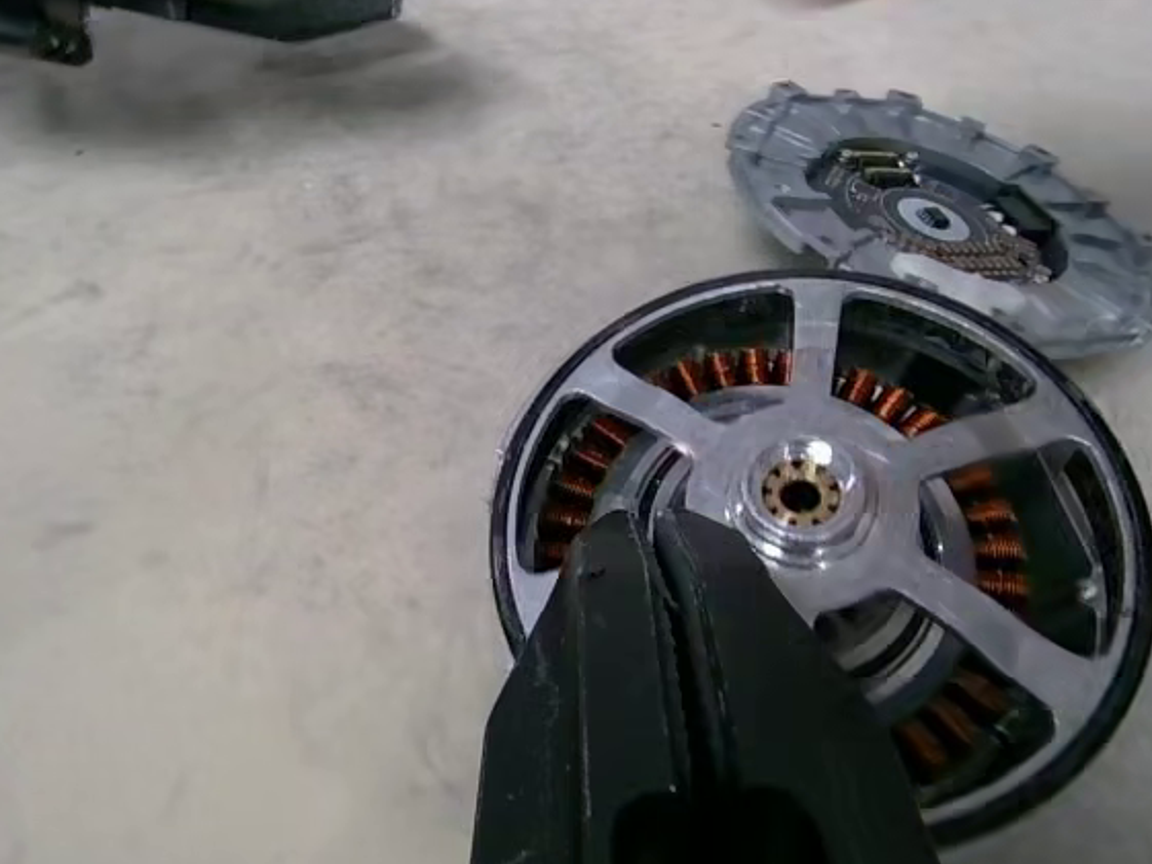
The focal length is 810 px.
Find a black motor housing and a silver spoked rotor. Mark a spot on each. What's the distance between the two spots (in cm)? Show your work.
Black motor housing: pixel (518, 491), depth ≈ 12.4 cm
Silver spoked rotor: pixel (805, 491), depth ≈ 12.3 cm
Offset in the image plane ≈ 4.4 cm
Depth offset = 12.4 − 12.3 = 0.1 cm
Straight-line distance = √(offset in the image plane² + depth offset²) = √(4.4² + 0.1²) = 4.4 cm
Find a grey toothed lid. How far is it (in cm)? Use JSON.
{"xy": [951, 214], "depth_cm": 16.7}
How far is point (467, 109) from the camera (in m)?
0.203
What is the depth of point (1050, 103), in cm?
20.1
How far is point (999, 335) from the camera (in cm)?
13.1
